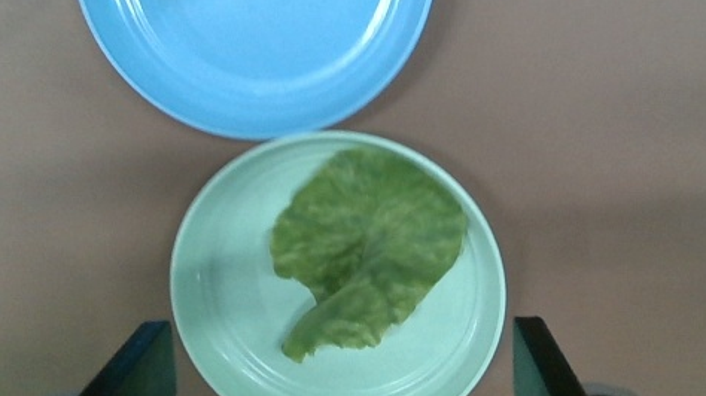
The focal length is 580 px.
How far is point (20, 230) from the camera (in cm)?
37.3
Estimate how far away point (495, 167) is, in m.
0.345
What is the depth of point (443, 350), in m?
0.358
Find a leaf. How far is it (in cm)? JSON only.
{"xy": [371, 232], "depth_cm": 34.5}
